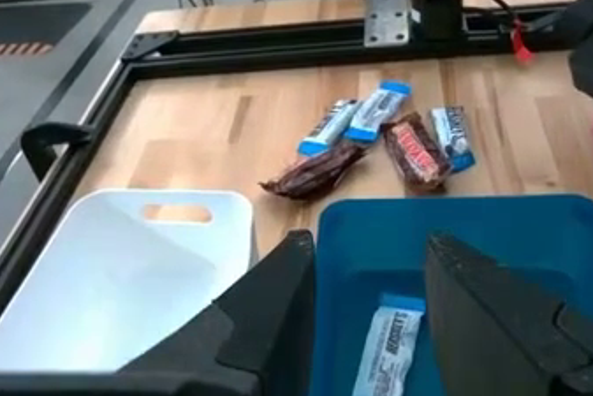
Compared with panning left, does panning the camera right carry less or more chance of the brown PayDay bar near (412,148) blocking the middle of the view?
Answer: more
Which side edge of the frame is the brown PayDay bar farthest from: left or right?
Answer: left
